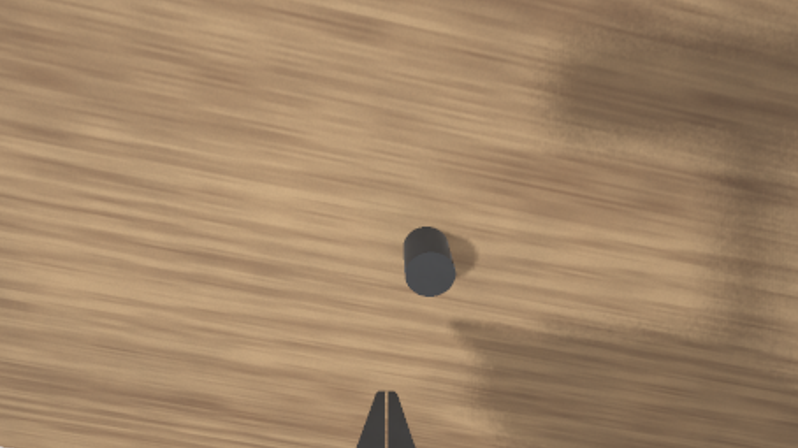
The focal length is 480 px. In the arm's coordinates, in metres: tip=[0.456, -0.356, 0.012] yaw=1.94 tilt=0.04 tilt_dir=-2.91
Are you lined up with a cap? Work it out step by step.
Cap: pixel (428, 262)
Where the gripper would land: (386, 296)
Error right in the image ≈ 0.012 m
Error up in the image ≈ 0.024 m
Image right, in the arm's axes = (cos(yaw), sin(yaw)) = (cos(1.94), sin(1.94)) = (-0.361, 0.933)
Image up, in the arm's axes = (-sin(yaw), cos(yaw)) = (-0.933, -0.361)
Move = error right × image right + error up × image up = 0.012 × (-0.361, 0.933) + 0.024 × (-0.933, -0.361) = (-0.027, 0.003) m
New position = tip + move = (0.456, -0.356) + (-0.027, 0.003) = (0.429, -0.353) m
Length of the move = √((-0.027)² + 0.003²) = 0.027 m
Lined up (within 0.02 m)? 0.027 ≥ 0.02, so no
